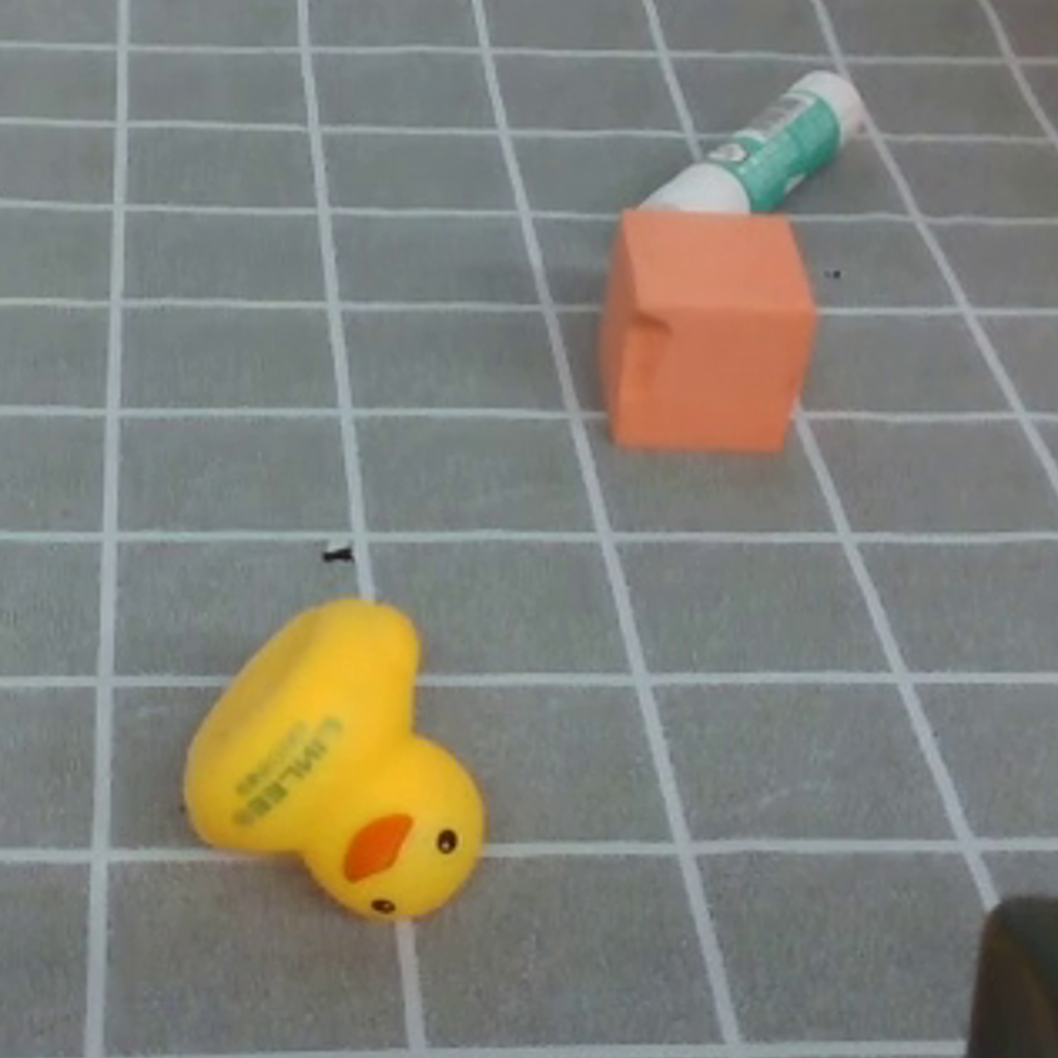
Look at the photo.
Let me know whether the rubber duck exceeds 2 cm in width.
Answer:
Yep
